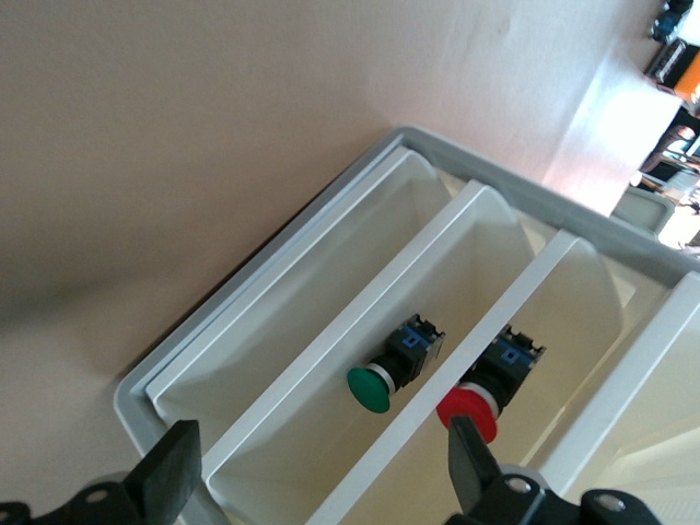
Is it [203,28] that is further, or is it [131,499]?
[203,28]

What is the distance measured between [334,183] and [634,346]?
212 mm

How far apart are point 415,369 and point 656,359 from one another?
15.1 centimetres

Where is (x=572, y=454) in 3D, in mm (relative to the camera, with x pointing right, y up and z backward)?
(101, -87, -194)

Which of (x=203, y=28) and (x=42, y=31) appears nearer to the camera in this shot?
(x=42, y=31)

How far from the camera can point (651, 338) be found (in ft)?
0.732

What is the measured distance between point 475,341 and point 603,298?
11.0 centimetres

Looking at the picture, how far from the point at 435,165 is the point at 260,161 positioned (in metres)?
0.132

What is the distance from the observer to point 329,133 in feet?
0.931

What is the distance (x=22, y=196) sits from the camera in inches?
7.02

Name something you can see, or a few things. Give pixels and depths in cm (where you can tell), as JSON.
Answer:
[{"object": "red-capped button", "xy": [467, 410]}, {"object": "green-capped button", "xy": [372, 389], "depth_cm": 29.9}]

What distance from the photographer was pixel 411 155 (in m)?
0.306

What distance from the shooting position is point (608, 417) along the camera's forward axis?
0.660 feet

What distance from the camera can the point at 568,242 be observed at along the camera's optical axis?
10.43 inches

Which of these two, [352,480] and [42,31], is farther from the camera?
[352,480]

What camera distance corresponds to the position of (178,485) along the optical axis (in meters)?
0.132

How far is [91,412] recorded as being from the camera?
0.274 metres

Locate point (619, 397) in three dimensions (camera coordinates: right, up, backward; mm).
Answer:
(131, -64, -206)
